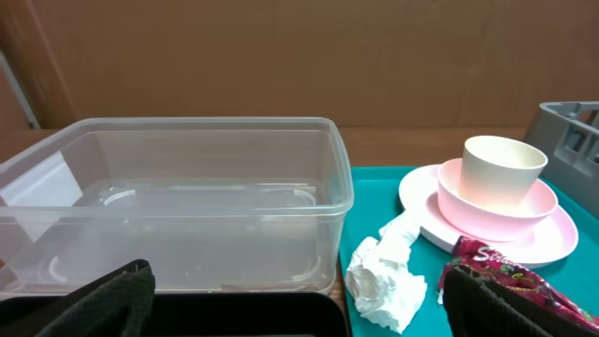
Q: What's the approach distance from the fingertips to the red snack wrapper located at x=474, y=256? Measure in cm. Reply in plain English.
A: Along where the gripper points, the separation between its tips and the red snack wrapper located at x=474, y=256 is 12.5 centimetres.
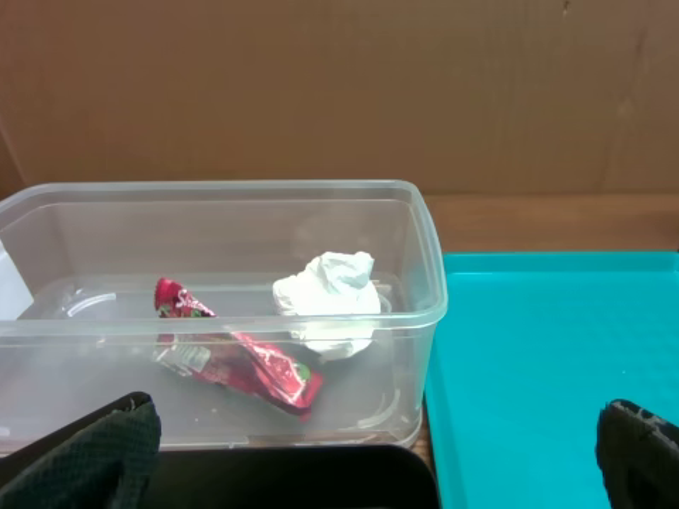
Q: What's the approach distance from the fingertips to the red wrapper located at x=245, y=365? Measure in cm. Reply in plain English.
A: Along where the gripper points, the separation between its tips and the red wrapper located at x=245, y=365 is 11.9 centimetres.
